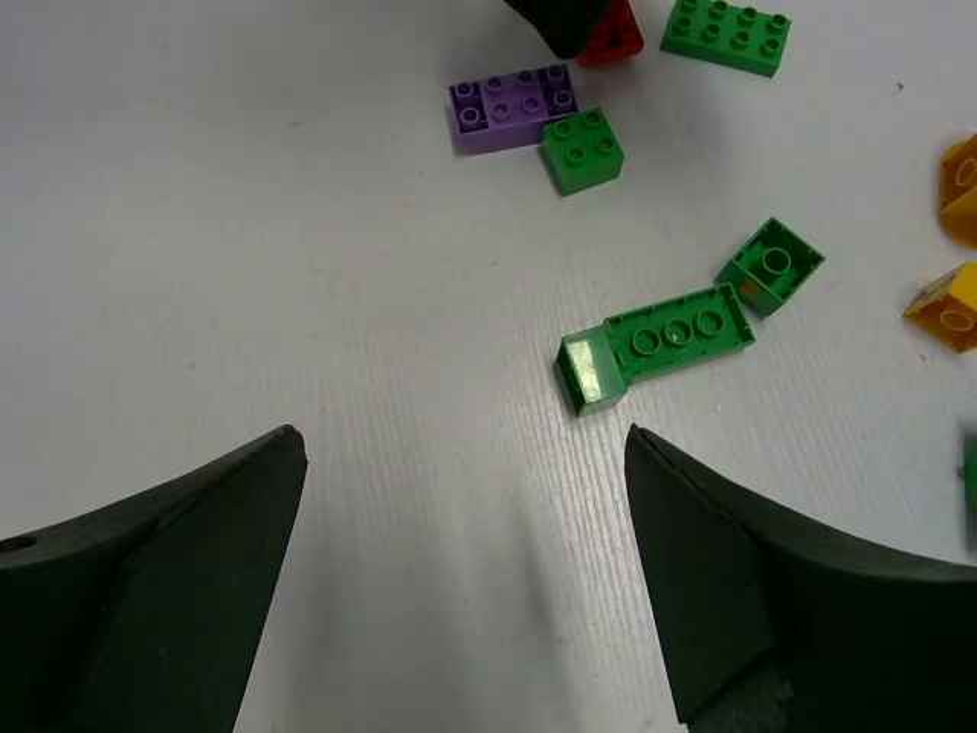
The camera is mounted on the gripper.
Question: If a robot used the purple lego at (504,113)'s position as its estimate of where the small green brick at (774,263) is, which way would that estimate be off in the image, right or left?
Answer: left

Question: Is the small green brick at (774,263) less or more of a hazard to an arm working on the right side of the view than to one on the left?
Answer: more

